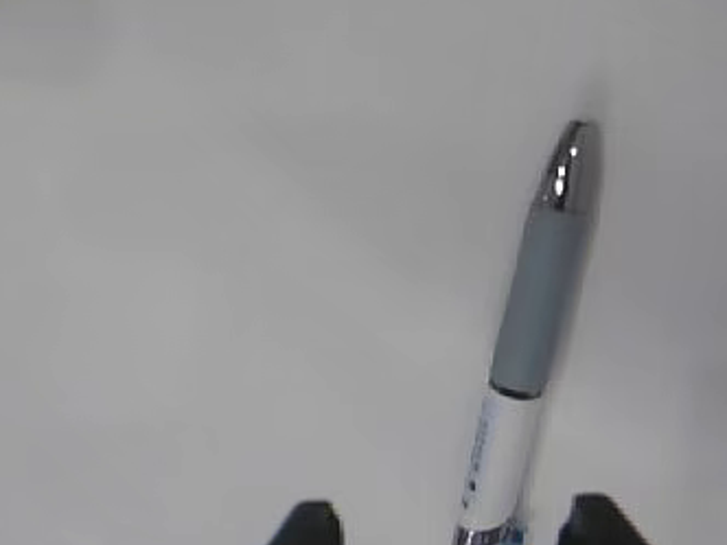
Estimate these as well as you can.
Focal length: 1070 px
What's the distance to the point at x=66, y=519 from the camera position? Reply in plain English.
Depth: 0.289 meters.

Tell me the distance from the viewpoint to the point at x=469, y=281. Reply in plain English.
The point at x=469, y=281 sits about 0.221 meters away.

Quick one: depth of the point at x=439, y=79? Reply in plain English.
The camera is 0.212 meters from the point at x=439, y=79.

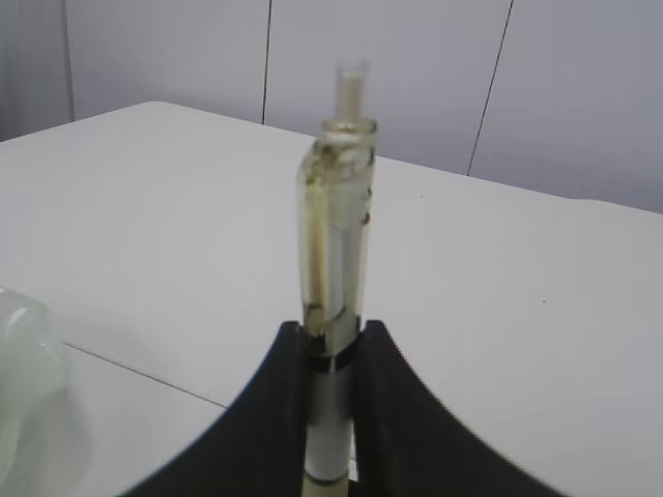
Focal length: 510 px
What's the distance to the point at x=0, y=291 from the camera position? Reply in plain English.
Depth: 0.338 meters.

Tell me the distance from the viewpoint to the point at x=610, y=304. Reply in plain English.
The point at x=610, y=304 sits about 0.512 meters away.

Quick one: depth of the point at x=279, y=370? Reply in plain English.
The camera is 0.092 meters from the point at x=279, y=370.

